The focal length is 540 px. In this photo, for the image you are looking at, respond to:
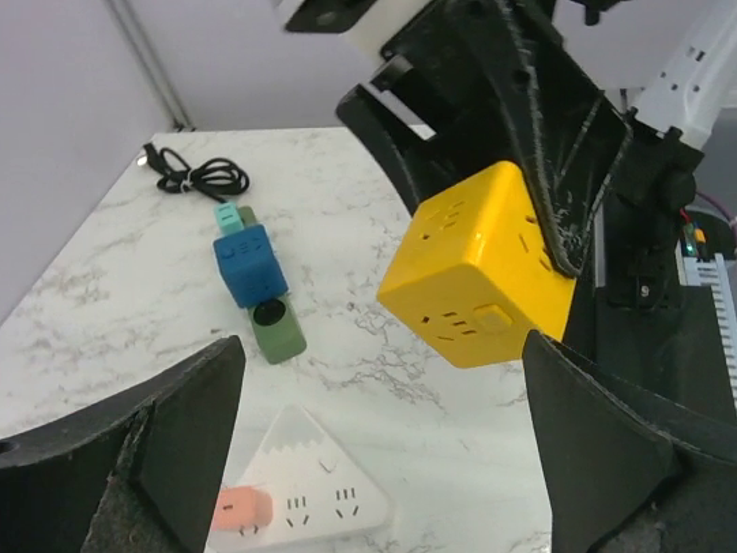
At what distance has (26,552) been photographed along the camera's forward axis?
0.062 metres

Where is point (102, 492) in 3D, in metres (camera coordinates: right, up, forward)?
(-0.038, -0.031, 0.076)

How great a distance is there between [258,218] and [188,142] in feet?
0.918

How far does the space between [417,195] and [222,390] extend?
16.6 cm

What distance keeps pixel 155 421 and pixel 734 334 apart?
1.807ft

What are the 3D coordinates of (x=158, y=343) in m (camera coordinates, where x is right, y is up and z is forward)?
(-0.247, -0.080, 0.636)

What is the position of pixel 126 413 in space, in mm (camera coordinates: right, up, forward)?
(-41, -23, 91)

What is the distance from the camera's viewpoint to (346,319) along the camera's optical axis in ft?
1.970

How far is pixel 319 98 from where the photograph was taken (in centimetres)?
91.4

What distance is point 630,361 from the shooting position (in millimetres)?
493

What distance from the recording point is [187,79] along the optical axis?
95.0 centimetres

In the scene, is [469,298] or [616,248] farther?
[616,248]

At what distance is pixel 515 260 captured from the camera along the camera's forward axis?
20.0cm

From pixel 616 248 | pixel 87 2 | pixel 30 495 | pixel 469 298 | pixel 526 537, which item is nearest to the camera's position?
pixel 30 495

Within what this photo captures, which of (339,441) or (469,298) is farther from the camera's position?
(339,441)

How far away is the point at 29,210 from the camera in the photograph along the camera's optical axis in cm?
75.4

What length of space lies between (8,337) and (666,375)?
0.771 meters

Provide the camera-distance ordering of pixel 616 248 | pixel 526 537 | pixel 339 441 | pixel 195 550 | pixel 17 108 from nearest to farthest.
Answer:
1. pixel 195 550
2. pixel 526 537
3. pixel 339 441
4. pixel 616 248
5. pixel 17 108

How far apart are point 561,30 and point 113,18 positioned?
2.279ft

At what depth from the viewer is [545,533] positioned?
0.417m

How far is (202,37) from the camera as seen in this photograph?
879 millimetres

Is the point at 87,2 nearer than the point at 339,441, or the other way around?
the point at 339,441

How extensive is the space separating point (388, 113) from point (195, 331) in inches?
17.60
